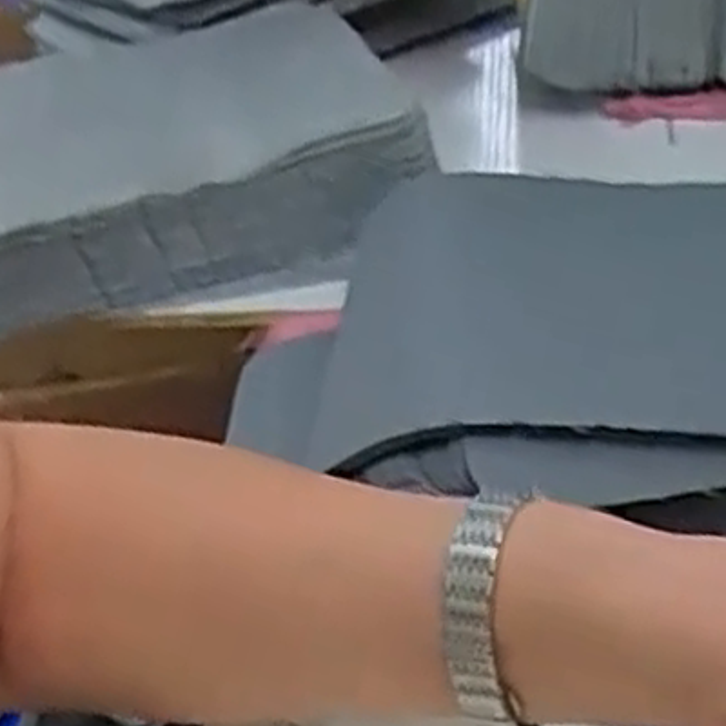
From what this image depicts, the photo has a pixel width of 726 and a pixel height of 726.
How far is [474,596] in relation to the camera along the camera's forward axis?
0.301 m

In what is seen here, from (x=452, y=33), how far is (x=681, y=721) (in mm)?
567

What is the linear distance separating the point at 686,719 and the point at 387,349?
328 mm

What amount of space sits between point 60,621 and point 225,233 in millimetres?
251

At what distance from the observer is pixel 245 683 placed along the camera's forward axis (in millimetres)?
336

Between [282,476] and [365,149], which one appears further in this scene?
[365,149]

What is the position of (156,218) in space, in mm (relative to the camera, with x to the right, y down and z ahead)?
(-82, -58, 547)

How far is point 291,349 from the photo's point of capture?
0.536 metres

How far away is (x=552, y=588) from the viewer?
288 mm

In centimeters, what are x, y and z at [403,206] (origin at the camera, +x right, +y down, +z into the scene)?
(1.8, -6.6, 56.7)

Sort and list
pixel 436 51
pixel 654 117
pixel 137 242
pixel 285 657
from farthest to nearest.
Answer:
pixel 436 51 > pixel 654 117 > pixel 137 242 > pixel 285 657

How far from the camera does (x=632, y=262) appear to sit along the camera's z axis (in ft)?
1.799

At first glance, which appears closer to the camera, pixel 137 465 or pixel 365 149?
pixel 137 465

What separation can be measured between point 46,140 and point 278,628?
13.06 inches

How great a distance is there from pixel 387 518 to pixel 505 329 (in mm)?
273

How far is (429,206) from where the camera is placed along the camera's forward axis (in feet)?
1.840

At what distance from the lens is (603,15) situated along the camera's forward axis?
65.2 cm

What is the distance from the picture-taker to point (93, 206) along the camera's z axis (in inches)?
21.10

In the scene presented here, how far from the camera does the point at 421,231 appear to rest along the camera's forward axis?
0.568 meters

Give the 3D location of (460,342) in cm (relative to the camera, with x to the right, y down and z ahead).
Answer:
(4.3, -0.9, 58.7)

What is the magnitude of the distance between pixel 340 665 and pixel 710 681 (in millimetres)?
95

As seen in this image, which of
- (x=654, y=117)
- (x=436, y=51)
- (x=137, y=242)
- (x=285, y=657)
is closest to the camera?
(x=285, y=657)

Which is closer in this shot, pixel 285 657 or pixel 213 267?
pixel 285 657
